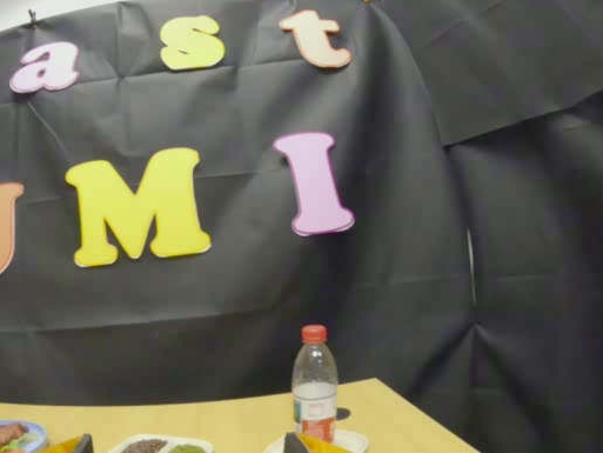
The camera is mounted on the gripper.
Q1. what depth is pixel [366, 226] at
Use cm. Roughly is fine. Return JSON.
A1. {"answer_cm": 104}

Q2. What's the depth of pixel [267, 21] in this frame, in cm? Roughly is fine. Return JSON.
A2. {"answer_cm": 115}

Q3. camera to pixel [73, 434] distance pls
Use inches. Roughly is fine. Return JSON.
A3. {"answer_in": 19}

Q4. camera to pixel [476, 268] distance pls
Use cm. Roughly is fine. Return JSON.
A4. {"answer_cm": 104}

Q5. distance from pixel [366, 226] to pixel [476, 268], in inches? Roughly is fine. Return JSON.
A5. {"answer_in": 15}

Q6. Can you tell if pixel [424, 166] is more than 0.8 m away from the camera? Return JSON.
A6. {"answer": true}

